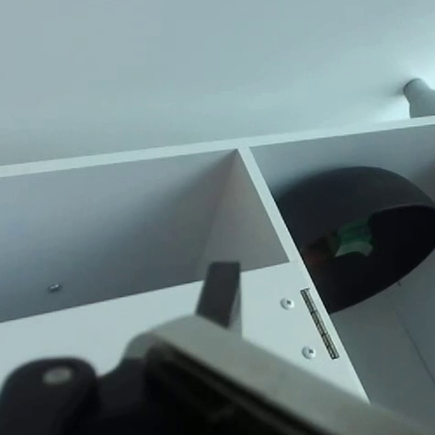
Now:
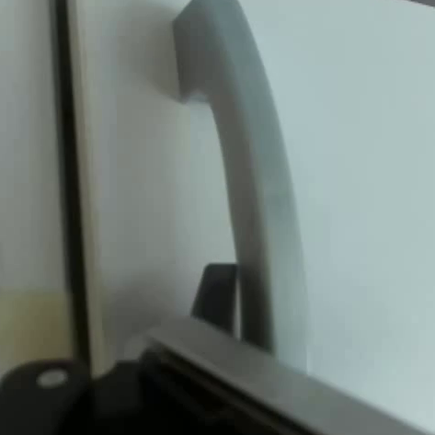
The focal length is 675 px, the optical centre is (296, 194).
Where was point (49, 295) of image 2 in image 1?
out of view
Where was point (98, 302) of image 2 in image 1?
out of view
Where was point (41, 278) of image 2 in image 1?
out of view
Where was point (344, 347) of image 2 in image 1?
out of view
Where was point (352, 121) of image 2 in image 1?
hidden
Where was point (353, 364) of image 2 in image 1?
out of view
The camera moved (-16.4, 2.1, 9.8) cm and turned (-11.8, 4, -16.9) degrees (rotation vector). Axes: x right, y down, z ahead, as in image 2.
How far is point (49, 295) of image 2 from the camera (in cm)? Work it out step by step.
Same point in image 1: out of view, so can't triangulate
Depth ≈ 16.2 cm
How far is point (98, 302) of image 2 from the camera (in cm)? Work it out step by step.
Same point in image 1: out of view, so can't triangulate
Depth ≈ 16.0 cm
